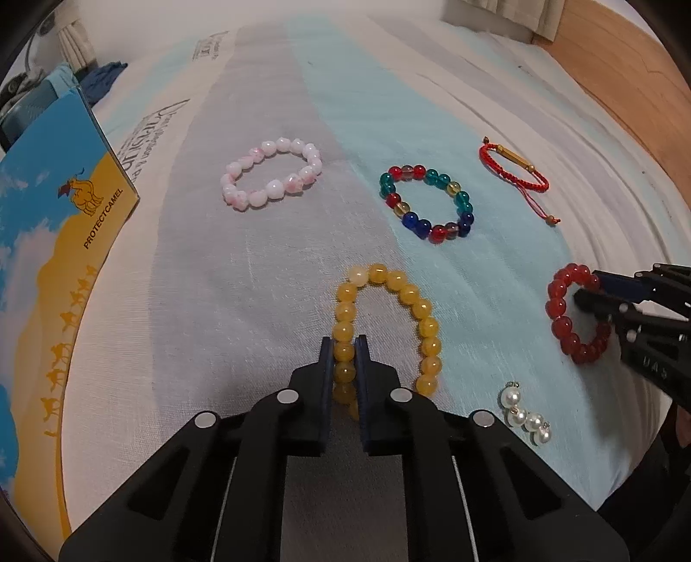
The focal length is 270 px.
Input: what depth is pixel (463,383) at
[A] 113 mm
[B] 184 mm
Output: A
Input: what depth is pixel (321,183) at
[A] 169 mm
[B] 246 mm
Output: A
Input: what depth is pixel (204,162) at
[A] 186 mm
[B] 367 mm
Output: A
